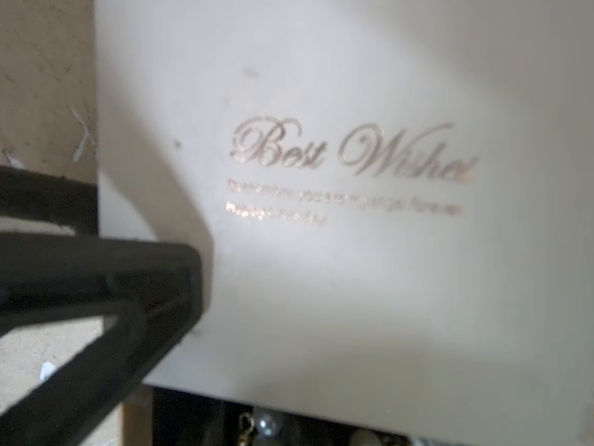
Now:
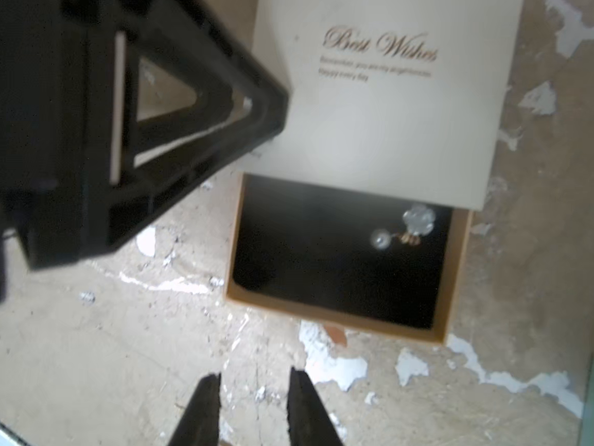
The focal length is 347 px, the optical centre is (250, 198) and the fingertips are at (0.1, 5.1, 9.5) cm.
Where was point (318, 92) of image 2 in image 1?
[234, 247]
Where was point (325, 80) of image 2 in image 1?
[242, 224]
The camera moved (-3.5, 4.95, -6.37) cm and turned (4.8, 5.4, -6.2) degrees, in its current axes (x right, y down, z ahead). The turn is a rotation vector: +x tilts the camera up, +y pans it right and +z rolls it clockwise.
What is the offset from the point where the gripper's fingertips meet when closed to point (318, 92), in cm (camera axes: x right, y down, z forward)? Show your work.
Same point in image 1: (234, 247)
Lens distortion: small
Without the rotation = (234, 247) rotated by (-4.8, -5.4, 6.2) degrees = (194, 274)
Parallax in y = 274 - 92 = 182 px
Pixels from centre = 274 - 198 = 76 px
Depth = (focal length · move down - pixels from centre · move ahead) / parallax = (347 · 4.95 - 76 · (-6.37)) / 182 = (1717.65 - (-484.12)) / 182 = 2201.77 / 182 = 12.1 cm
Right of the camera ≈ 2.4 cm
Down from the camera ≈ -3.4 cm
Offset = (right, down, depth) - fingertips = (2.4, -3.4, 12.1) - (0.1, 5.1, 9.5) = (2.3, -8.5, 2.6) cm
Between the fingers? no
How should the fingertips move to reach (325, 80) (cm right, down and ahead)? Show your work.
Same point in image 1: (242, 224)
Lens distortion: small
Without the rotation = (242, 224) rotated by (-4.8, -5.4, 6.2) degrees = (205, 251)
Parallax in y = 251 - 80 = 171 px
Pixels from centre = 251 - 198 = 53 px
Depth = (focal length · move down - pixels from centre · move ahead) / parallax = (347 · 4.95 - 53 · (-6.37)) / 171 = (1717.65 - (-337.61)) / 171 = 2055.26 / 171 = 12.0 cm
Right of the camera ≈ 2.6 cm
Down from the camera ≈ -3.8 cm
Offset = (right, down, depth) - fingertips = (2.6, -3.8, 12.0) - (0.1, 5.1, 9.5) = (2.5, -8.9, 2.5) cm
Between the fingers? no
